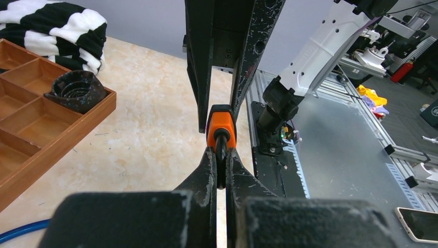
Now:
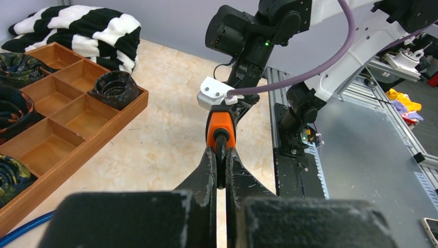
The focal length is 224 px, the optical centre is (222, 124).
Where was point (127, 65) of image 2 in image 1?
[92, 65]
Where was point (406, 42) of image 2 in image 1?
[372, 40]
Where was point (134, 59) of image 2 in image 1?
[99, 58]
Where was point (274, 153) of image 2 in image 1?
[253, 152]
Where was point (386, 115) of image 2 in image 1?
[358, 110]
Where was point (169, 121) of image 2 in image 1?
[141, 123]
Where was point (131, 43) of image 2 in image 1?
[96, 40]
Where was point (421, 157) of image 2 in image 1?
[391, 149]
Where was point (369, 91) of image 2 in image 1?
[341, 87]
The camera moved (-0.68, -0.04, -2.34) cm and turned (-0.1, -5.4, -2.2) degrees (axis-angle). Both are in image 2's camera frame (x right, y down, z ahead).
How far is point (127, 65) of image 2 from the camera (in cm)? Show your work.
Same point in image 1: (92, 65)
Lens distortion: small
Without the rotation = (92, 65) rotated by (0.1, 5.4, 2.2) degrees = (121, 63)
Disparity in x = 121 - 127 = -6 px, too small to triangulate
Estimated depth ≈ 57.7 cm
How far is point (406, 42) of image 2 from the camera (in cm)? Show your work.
Same point in image 1: (372, 40)
Lens distortion: small
Without the rotation = (372, 40) rotated by (0.1, 5.4, 2.2) degrees = (408, 40)
Disparity in x = 408 - 406 = 2 px, too small to triangulate
Estimated depth ≈ 118.1 cm
